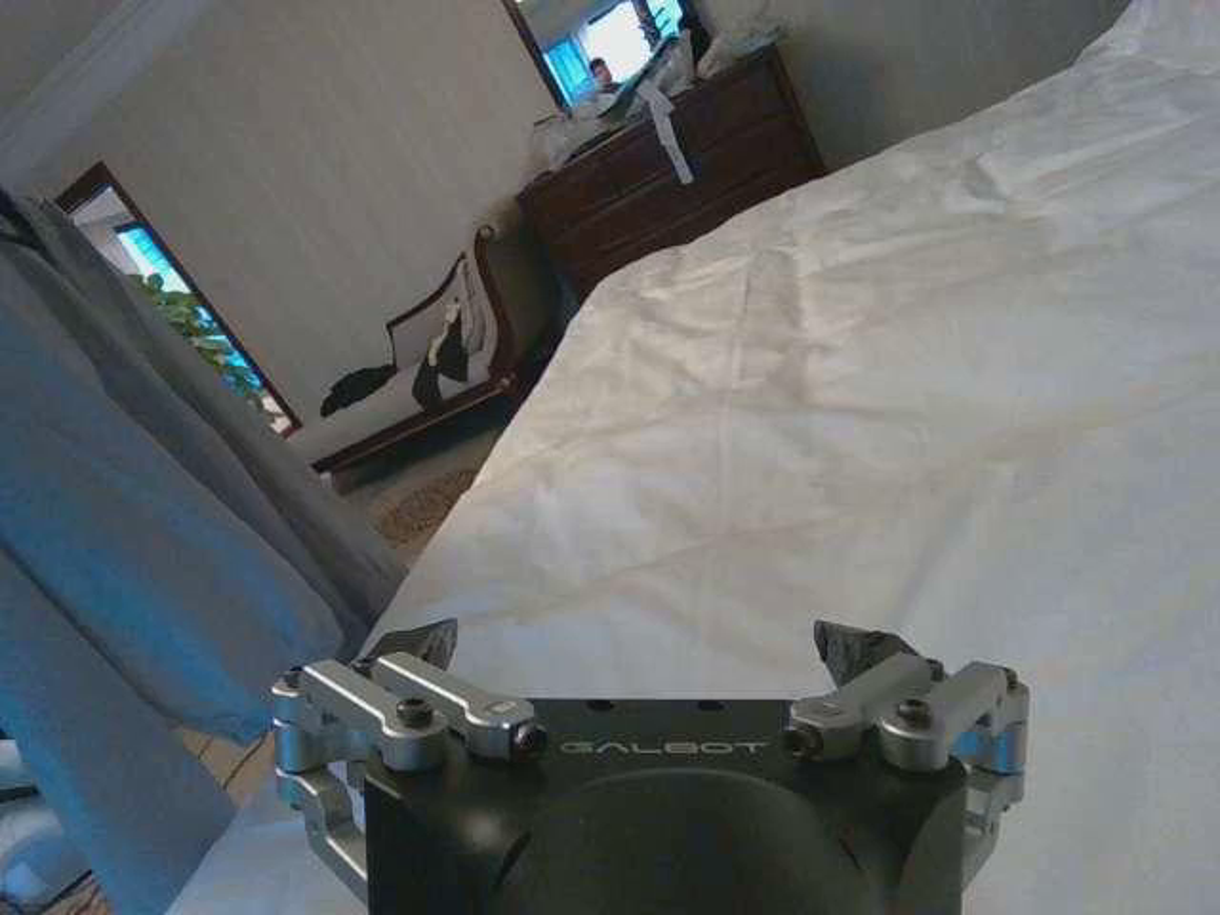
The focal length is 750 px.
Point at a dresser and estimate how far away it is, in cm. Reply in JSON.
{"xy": [616, 204], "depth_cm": 310.5}
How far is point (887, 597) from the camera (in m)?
0.458
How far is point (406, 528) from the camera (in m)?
3.091
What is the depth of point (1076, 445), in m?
0.485
